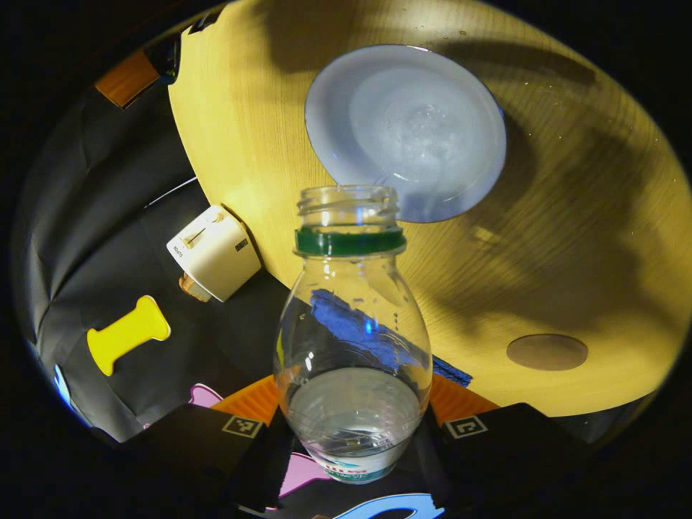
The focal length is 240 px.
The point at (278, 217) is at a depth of 12.5 inches.
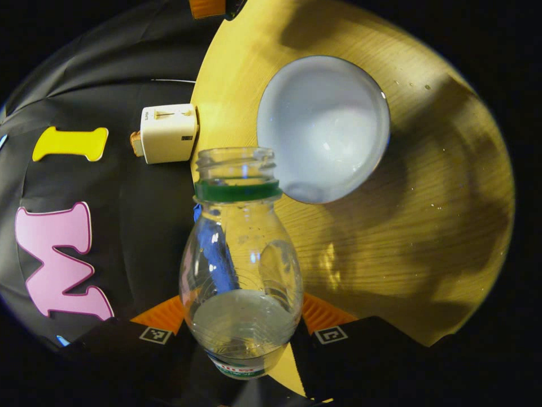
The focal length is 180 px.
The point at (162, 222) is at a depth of 16.8 inches.
